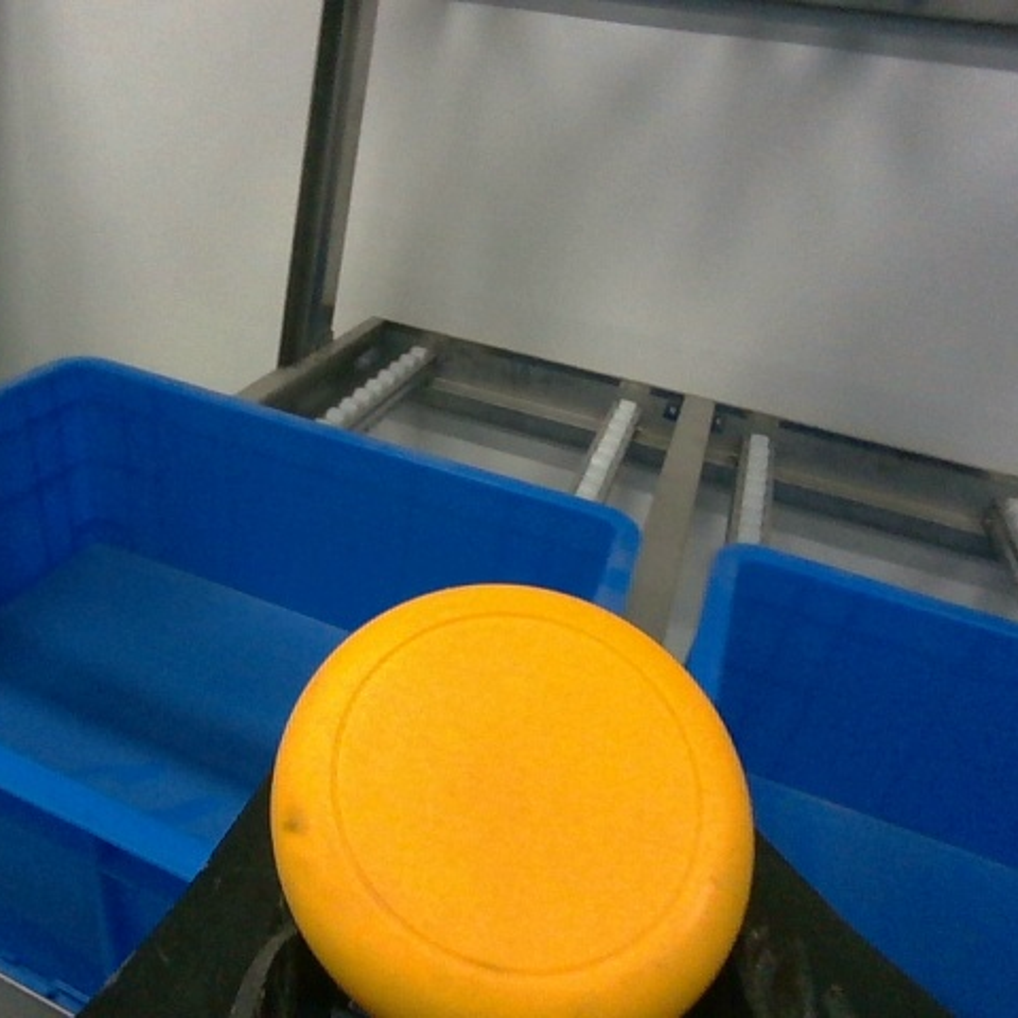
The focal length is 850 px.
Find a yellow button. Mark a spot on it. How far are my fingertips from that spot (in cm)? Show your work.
Where the fingertips would meet: pixel (468, 712), depth: about 10.1 cm
Yellow button: pixel (512, 817), depth: about 6.2 cm
Forward = object depth - fingertip depth = 6.2 - 10.1 = -3.9 cm
Right of the fingertips: about 0.0 cm
Down from the fingertips: about -0.1 cm
Total distance = sqrt(forward^2 + right^2 + down^2) = sqrt((-3.9)^2 + 0.0^2 + (-0.1)^2) = 3.9 cm
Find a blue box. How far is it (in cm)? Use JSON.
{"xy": [11, 637], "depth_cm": 58.5}
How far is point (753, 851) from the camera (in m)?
0.070
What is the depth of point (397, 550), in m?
0.574
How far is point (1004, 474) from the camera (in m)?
1.000
